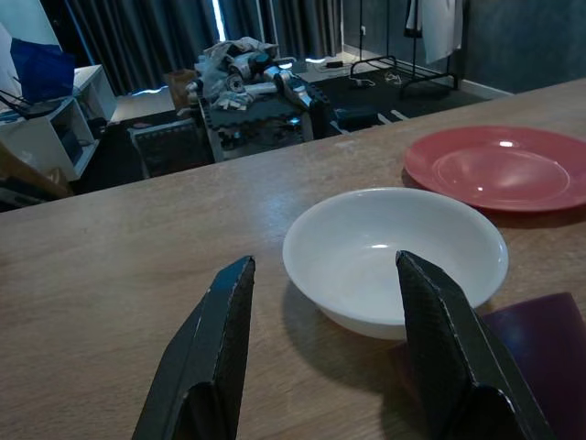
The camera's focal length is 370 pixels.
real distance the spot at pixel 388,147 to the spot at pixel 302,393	365 mm
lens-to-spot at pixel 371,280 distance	288 mm
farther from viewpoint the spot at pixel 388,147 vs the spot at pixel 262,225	the spot at pixel 388,147
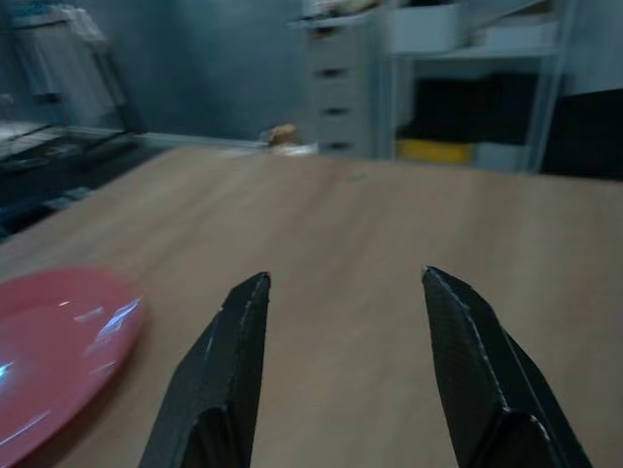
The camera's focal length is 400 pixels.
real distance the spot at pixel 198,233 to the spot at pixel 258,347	387 mm
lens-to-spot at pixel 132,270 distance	416 mm
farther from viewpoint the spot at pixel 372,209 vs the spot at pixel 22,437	the spot at pixel 372,209
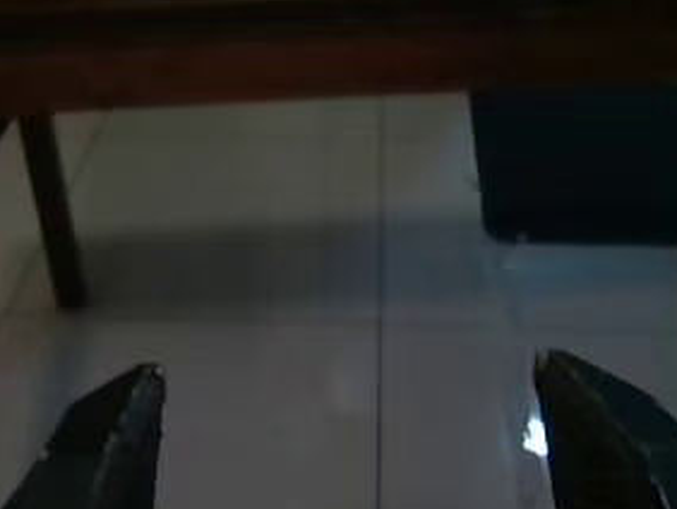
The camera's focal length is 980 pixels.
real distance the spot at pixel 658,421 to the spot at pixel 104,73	551 mm
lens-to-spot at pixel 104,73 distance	605 mm
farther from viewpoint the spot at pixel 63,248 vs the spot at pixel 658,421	the spot at pixel 63,248
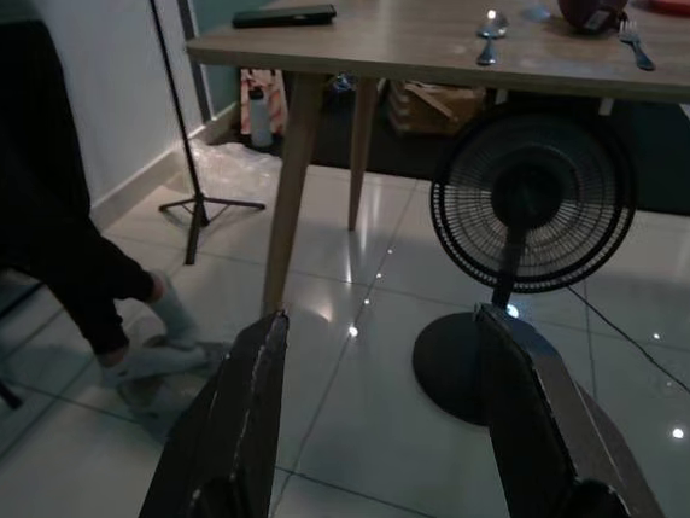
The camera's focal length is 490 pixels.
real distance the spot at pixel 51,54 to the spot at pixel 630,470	951 mm
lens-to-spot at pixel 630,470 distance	68 mm
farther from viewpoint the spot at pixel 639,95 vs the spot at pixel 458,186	the spot at pixel 458,186
